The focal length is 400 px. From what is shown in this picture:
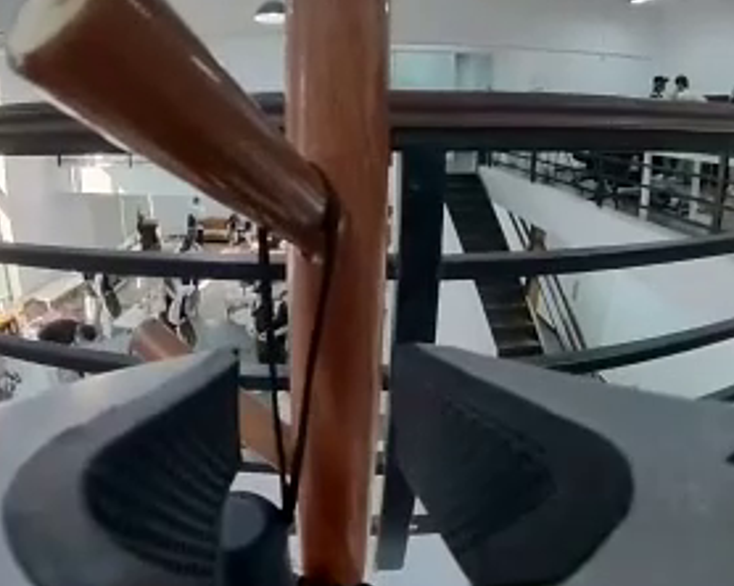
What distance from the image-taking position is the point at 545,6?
510.4cm

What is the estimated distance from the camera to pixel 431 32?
5440 millimetres

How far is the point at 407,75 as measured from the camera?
6.16m

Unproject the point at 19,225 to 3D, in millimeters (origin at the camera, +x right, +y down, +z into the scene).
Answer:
(-5959, -747, 5453)

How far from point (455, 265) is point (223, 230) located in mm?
7028

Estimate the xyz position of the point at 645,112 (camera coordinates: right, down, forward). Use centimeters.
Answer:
(38.6, -21.5, 45.2)

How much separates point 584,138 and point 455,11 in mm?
6467

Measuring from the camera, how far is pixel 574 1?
5028 millimetres

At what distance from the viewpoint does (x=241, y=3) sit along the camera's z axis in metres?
4.95

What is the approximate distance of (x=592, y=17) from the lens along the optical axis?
5.13 m

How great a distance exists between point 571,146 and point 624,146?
0.269 feet

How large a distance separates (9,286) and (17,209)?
1.46m

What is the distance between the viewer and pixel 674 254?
0.54 m

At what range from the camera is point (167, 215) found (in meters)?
6.86
